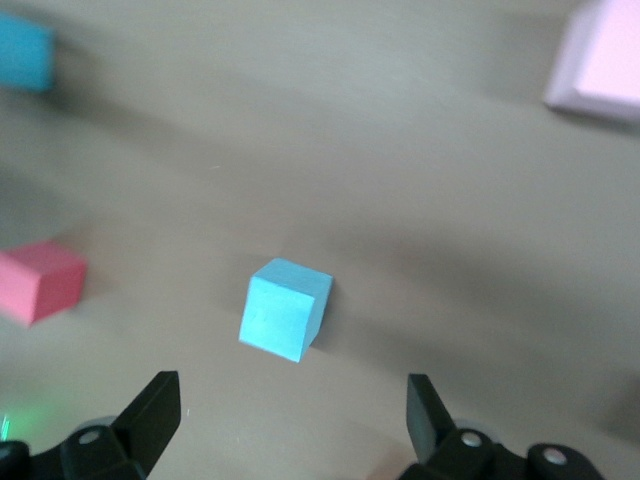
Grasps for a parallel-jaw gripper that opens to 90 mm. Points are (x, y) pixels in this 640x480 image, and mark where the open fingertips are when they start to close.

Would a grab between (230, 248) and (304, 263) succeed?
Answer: No

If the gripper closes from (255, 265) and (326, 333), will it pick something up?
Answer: Yes

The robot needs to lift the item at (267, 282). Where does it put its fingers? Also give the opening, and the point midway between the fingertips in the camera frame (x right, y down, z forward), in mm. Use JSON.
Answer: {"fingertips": [[245, 293], [330, 333]], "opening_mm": 89, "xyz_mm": [-33, 66, 360]}

